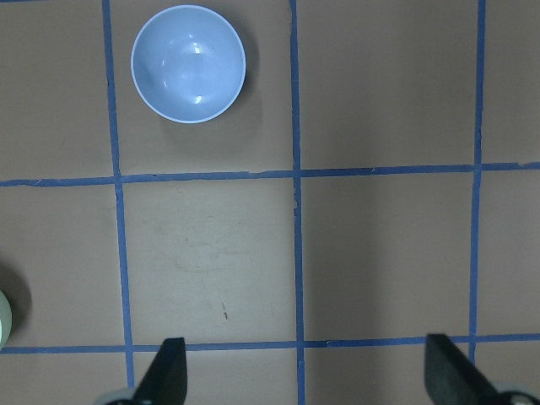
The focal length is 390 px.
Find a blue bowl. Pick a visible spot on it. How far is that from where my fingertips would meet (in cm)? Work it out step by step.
Where the fingertips would meet: at (302, 344), depth ~ 16.0 cm
Blue bowl: at (188, 56), depth ~ 50.2 cm
Ahead = object depth - fingertip depth = 50.2 - 16.0 = 34.2 cm
Right of the fingertips ~ -12.0 cm
Down from the fingertips ~ -24.6 cm
Total distance = sqrt(ahead**2 + right**2 + down**2) = sqrt(34.2**2 + (-12.0)**2 + (-24.6)**2) = 43.8 cm
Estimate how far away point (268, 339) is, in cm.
55.1
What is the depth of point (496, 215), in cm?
53.0
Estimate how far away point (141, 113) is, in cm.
52.0
